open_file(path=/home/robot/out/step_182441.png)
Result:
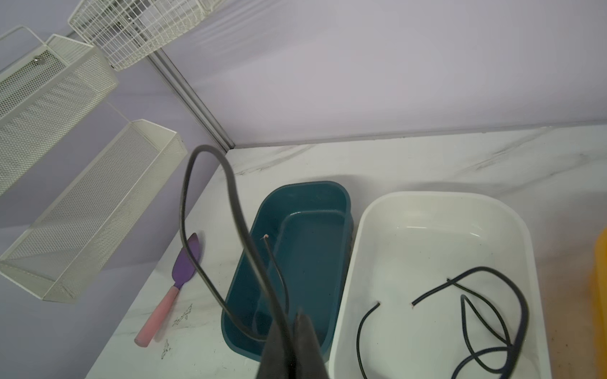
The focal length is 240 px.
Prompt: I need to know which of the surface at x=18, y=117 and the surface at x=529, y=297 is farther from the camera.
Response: the surface at x=18, y=117

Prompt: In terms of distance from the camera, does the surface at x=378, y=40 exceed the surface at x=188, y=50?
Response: no

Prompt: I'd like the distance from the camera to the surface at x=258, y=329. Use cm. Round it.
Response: 36 cm

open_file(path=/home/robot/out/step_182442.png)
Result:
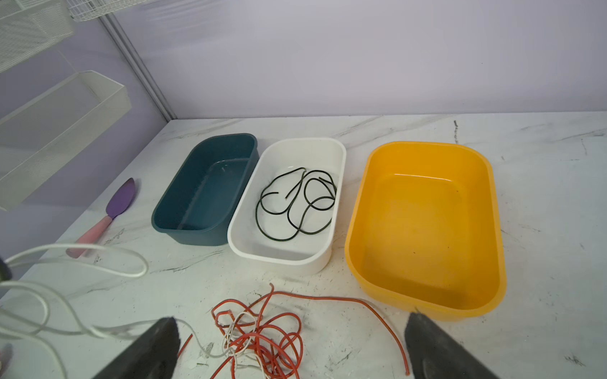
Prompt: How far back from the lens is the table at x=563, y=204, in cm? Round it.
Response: 36 cm

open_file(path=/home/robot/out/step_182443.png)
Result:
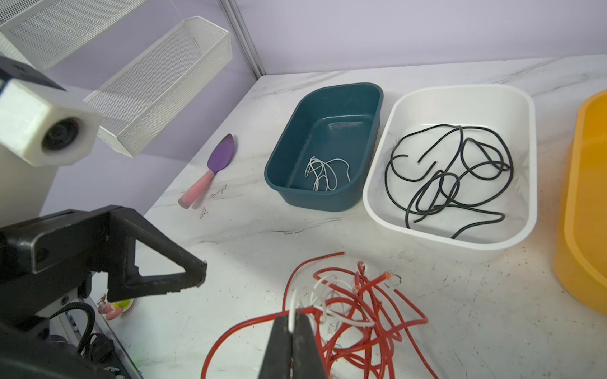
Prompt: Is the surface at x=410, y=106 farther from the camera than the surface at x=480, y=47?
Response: no

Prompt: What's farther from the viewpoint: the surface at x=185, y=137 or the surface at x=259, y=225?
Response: the surface at x=185, y=137

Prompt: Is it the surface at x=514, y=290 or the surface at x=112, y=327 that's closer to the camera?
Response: the surface at x=514, y=290

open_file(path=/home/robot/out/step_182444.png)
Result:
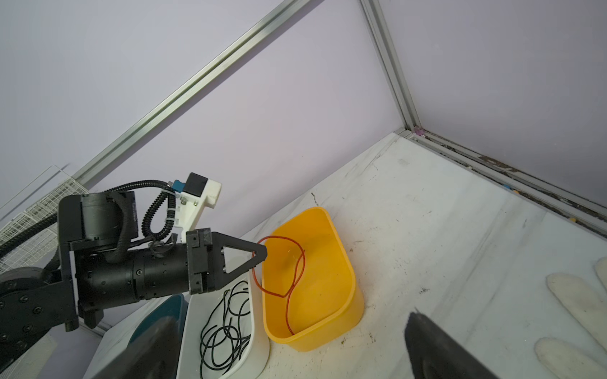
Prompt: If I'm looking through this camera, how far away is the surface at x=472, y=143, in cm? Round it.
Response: 54 cm

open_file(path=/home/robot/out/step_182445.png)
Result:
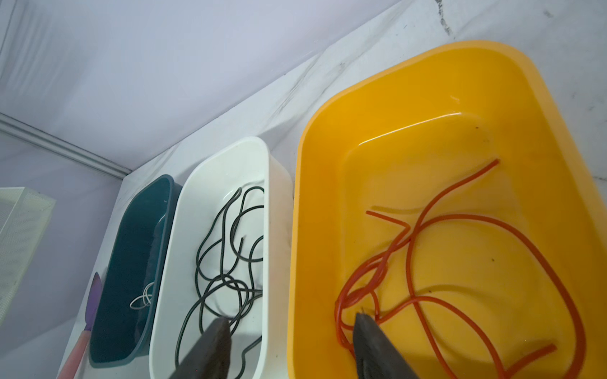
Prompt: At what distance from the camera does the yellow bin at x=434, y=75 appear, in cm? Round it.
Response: 20 cm

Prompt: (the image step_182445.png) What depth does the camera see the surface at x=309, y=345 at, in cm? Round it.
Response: 17 cm

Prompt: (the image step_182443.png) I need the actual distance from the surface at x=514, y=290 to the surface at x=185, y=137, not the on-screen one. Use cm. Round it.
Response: 71 cm

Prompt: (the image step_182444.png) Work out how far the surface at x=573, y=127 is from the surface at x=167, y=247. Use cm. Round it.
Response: 53 cm

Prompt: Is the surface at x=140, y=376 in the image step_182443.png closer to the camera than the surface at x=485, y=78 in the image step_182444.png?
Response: yes

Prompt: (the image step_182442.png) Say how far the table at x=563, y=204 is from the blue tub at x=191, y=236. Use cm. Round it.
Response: 55 cm

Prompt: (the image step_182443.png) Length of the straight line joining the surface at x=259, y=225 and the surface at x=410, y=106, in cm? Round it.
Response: 31 cm

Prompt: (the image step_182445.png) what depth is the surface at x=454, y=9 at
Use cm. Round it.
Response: 27 cm

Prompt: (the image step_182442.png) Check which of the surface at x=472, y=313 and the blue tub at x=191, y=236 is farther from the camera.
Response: the blue tub at x=191, y=236

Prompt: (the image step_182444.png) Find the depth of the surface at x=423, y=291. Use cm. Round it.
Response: 36 cm

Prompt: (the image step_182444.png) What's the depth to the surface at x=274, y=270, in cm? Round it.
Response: 50 cm

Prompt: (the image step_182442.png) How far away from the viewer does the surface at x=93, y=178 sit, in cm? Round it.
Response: 64 cm

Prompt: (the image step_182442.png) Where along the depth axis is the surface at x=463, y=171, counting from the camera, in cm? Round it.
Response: 39 cm

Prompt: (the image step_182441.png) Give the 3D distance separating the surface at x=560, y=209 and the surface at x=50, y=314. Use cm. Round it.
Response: 84 cm

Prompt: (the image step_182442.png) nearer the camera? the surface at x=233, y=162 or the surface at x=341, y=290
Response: the surface at x=341, y=290

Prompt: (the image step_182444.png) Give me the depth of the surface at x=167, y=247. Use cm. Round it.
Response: 28 cm

